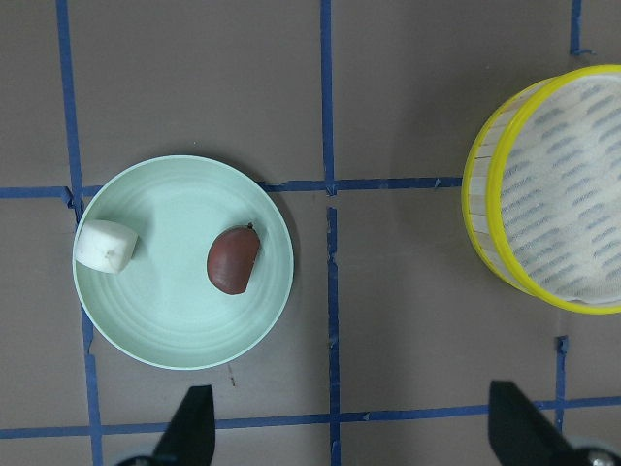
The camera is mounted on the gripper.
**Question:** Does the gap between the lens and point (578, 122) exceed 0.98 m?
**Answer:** no

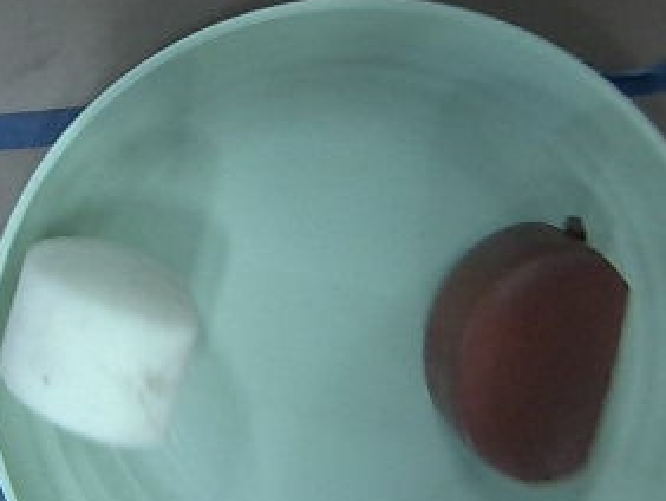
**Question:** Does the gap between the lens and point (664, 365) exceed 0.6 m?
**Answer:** no

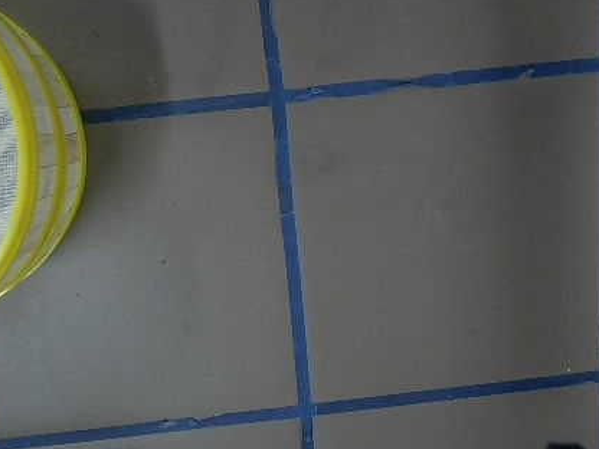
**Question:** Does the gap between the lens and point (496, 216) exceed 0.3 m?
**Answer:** yes

